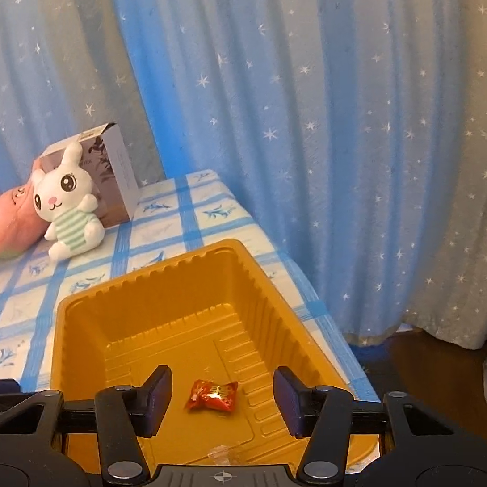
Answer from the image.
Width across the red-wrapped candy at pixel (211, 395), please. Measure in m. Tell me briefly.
The red-wrapped candy at pixel (211, 395) measures 0.024 m across.
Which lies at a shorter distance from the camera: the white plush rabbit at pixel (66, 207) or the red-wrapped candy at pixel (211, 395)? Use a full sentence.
Of the white plush rabbit at pixel (66, 207) and the red-wrapped candy at pixel (211, 395), the shallower in depth is the red-wrapped candy.
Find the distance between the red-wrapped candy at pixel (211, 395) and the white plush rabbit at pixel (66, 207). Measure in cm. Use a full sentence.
The straight-line distance between the red-wrapped candy at pixel (211, 395) and the white plush rabbit at pixel (66, 207) is 40.7 cm.
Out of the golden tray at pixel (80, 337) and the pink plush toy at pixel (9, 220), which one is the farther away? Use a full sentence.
From the camera's viewpoint, the farther of the golden tray at pixel (80, 337) and the pink plush toy at pixel (9, 220) is the pink plush toy.
